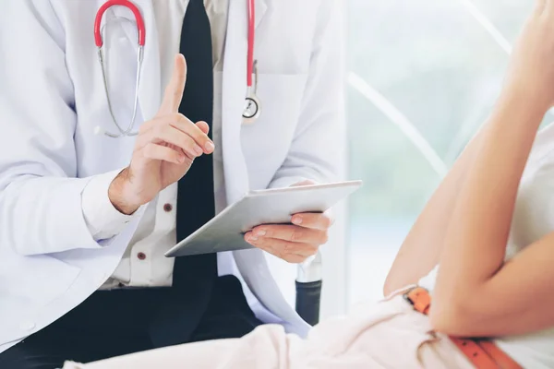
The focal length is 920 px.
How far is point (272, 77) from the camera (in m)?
1.15
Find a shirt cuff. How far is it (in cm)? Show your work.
Position in the image: (102, 208)
Opposite edges: (96, 175), (108, 238)
Apparent span = sqrt((108 - 96)^2 + (238 - 175)^2) = 64 px
Real span ≈ 6.9 cm
Distance = focal length * real span / apparent span = 920 * 6.9 / 64 = 99.2 cm
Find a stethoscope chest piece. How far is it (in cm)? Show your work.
Position in the image: (252, 98)
Opposite edges: (249, 124), (255, 60)
Apparent span = sqrt((255 - 249)^2 + (124 - 60)^2) = 64 px
Real span ≈ 7.8 cm
Distance = focal length * real span / apparent span = 920 * 7.8 / 64 = 112.1 cm
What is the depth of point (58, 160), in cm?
104.6
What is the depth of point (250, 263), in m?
1.14
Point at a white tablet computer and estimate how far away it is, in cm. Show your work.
Position in the image: (259, 214)
Opposite edges: (165, 253), (359, 181)
Apparent span = sqrt((359 - 165)^2 + (253 - 181)^2) = 207 px
Real span ≈ 20.9 cm
Distance = focal length * real span / apparent span = 920 * 20.9 / 207 = 92.9 cm
